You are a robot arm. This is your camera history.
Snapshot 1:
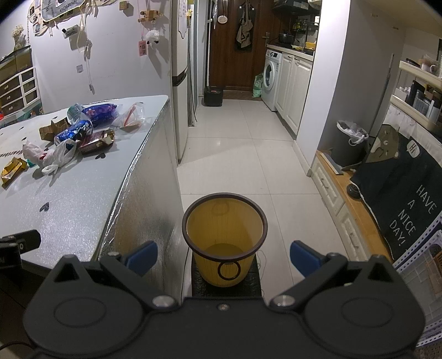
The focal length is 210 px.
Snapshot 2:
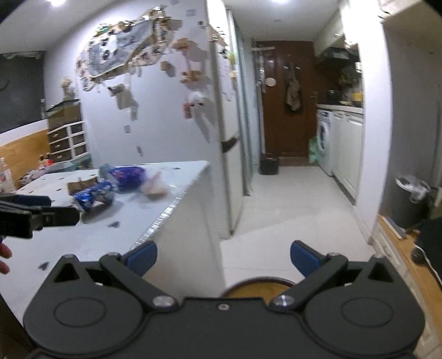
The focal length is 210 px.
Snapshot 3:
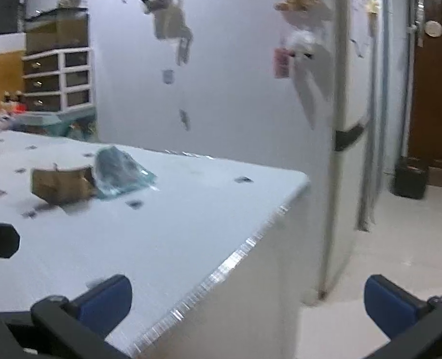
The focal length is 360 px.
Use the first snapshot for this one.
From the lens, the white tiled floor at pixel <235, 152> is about 5.9 ft away.
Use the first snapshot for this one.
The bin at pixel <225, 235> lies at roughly 2.6 ft from the camera.
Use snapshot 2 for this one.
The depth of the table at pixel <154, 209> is 1.3 ft.
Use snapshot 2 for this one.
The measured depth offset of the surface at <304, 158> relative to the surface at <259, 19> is 4.6 ft.
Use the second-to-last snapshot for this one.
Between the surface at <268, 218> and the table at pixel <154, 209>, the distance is 4.6 ft.
